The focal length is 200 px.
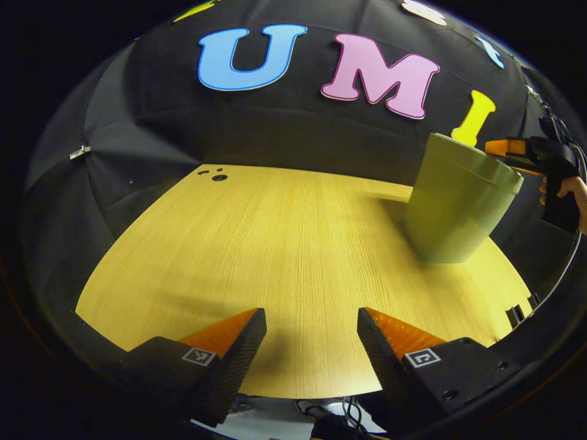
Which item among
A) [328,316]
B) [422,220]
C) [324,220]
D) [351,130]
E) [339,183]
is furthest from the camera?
[339,183]

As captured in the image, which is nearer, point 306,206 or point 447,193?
point 447,193

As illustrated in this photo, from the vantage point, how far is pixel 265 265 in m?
0.338

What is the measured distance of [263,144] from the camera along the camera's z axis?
0.626 m

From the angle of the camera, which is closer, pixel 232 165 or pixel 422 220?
pixel 422 220

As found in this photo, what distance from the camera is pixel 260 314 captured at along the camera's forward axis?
0.135 meters

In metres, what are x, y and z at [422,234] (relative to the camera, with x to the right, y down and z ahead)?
(0.285, 0.034, 0.365)

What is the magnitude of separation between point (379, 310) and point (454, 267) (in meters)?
0.259

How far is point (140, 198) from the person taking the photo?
1.964ft

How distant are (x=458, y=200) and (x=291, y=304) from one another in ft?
1.144

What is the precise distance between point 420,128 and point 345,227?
17.54 inches

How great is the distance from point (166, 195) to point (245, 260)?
15.48 inches

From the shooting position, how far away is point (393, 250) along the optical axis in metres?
0.390

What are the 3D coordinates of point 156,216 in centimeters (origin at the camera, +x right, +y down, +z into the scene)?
(-35.6, -1.3, 42.0)

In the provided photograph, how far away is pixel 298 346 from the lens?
0.685 ft

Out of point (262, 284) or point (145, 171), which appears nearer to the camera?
point (262, 284)

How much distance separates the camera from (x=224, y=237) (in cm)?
38.9

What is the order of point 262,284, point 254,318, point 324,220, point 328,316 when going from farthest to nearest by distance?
point 324,220 → point 262,284 → point 328,316 → point 254,318

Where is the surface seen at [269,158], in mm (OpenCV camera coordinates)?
(-87, -250, 669)

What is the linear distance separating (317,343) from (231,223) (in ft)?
1.080

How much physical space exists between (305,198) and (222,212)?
237 millimetres

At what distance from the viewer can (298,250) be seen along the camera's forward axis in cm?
38.1

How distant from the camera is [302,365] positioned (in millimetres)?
184
